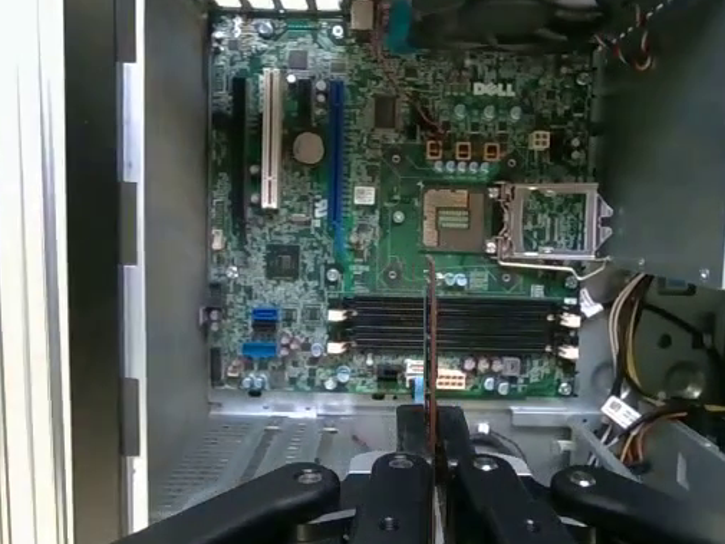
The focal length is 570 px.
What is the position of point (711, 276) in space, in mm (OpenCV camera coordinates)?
(149, 2, 234)

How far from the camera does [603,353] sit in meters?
0.382

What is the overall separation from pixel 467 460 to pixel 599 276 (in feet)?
0.960

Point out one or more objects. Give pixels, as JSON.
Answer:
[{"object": "ram", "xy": [429, 333]}]

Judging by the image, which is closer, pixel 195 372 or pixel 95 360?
pixel 95 360

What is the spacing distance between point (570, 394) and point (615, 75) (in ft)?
0.682

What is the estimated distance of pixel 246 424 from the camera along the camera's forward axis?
1.240 feet

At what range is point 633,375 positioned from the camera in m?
0.371

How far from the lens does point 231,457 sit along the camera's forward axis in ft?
1.066

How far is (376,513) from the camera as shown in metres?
0.095

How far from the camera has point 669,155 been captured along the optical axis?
271 mm

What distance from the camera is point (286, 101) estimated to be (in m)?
0.362

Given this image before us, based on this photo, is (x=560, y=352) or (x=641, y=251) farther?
(x=560, y=352)

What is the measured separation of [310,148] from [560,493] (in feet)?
0.955

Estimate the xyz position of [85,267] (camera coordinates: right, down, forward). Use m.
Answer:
(-0.105, -0.002, 0.220)

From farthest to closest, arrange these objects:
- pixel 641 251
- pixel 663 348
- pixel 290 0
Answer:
pixel 663 348
pixel 290 0
pixel 641 251

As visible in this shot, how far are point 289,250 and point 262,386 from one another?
9.3cm

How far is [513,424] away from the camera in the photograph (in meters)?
0.385
